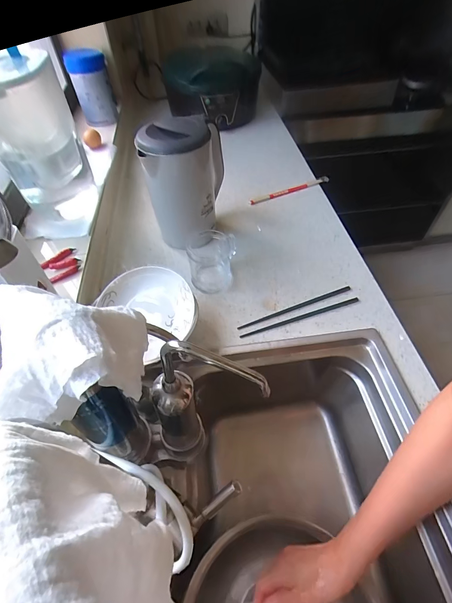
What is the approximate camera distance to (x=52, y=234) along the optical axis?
2.015 feet

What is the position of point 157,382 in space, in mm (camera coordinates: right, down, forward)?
(-70, 83, 322)

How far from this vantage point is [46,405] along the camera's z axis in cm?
19.3

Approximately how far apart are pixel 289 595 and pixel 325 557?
5.9 centimetres

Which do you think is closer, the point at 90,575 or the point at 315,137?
the point at 90,575

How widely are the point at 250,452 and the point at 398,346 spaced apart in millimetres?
350

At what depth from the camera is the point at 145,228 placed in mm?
743

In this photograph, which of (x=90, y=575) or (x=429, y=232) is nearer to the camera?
(x=90, y=575)

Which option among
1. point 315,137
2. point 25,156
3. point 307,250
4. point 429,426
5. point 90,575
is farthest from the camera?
point 315,137

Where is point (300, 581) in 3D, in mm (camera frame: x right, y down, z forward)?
(88, 328, 365)

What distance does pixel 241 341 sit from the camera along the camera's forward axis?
546 millimetres

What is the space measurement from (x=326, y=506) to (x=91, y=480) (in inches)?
24.44

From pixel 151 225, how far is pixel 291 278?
0.36 meters

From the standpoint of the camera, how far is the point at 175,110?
1.07 meters

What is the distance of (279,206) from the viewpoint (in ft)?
2.62

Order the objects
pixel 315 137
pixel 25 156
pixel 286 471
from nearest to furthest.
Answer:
pixel 25 156
pixel 286 471
pixel 315 137

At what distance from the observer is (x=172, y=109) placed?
107.6cm

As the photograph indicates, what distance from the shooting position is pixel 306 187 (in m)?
0.85

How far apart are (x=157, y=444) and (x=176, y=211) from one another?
1.428ft

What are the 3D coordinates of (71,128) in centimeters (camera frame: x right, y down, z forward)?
(-28.5, -31.9, 57.5)

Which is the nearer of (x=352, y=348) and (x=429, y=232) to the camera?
(x=352, y=348)

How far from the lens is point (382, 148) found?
1.45 m

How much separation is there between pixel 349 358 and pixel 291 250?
0.902 ft
